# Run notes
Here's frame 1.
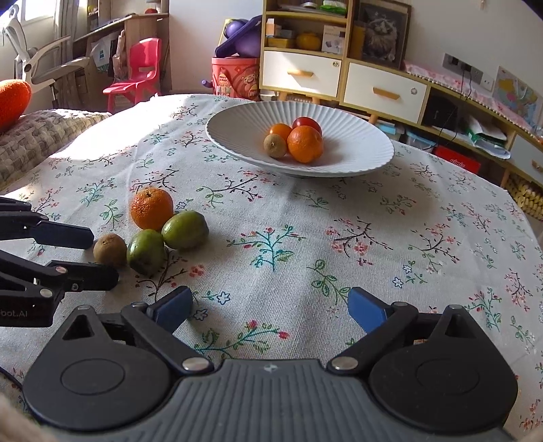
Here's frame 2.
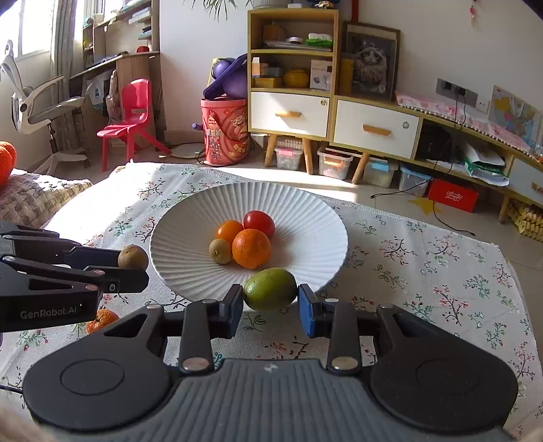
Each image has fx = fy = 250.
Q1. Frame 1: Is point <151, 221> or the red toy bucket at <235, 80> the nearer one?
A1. Point <151, 221>.

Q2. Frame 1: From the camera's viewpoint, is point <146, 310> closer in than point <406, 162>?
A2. Yes.

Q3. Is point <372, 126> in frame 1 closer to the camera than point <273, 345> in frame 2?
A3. No.

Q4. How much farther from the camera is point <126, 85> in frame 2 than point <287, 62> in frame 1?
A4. 21.1cm.

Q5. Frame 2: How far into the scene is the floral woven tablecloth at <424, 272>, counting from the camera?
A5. About 27.0cm.

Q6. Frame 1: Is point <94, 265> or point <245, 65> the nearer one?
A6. Point <94, 265>.

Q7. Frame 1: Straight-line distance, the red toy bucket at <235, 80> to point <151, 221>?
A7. About 115.8cm.

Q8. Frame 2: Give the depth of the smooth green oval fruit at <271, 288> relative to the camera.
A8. About 13.0cm.

